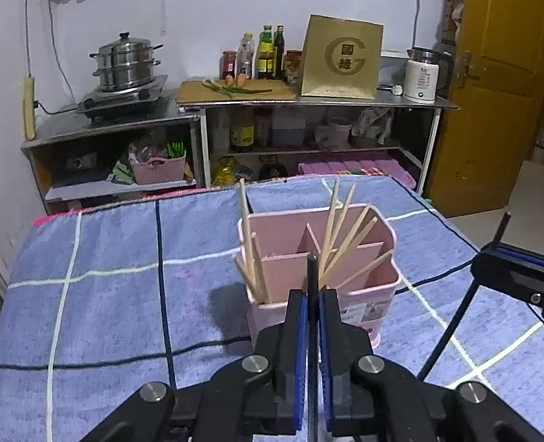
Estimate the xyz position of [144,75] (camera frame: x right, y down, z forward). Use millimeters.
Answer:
(-526, -570, 1156)

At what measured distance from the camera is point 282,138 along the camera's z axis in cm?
156.8

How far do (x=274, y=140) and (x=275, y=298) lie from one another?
132.7 cm

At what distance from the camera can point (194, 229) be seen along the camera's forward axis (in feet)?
1.745

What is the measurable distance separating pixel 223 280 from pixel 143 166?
2.975 feet

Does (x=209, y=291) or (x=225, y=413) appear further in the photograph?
(x=209, y=291)

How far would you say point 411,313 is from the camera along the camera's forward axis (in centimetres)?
38.8

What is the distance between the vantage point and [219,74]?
1465 millimetres

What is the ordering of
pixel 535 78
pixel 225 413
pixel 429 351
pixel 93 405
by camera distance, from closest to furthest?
pixel 225 413
pixel 93 405
pixel 429 351
pixel 535 78

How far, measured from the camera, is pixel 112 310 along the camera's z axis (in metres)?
0.391

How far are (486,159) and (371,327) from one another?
1.728 m

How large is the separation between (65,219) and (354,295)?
537mm

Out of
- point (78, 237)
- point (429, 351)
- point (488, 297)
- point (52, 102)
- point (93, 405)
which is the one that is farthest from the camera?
point (52, 102)

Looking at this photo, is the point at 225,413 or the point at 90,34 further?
the point at 90,34

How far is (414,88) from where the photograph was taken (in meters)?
1.210

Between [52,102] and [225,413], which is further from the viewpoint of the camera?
[52,102]

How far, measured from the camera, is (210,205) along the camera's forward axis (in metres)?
0.581

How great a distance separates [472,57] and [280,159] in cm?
110.9

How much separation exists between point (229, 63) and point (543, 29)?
175.8 centimetres

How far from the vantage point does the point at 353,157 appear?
5.427 feet

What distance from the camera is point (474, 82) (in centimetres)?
126.7

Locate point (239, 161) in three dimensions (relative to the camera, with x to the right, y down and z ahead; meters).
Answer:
(-0.166, -0.298, 1.650)

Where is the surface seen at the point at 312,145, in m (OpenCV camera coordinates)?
(0.197, -0.374, 1.590)
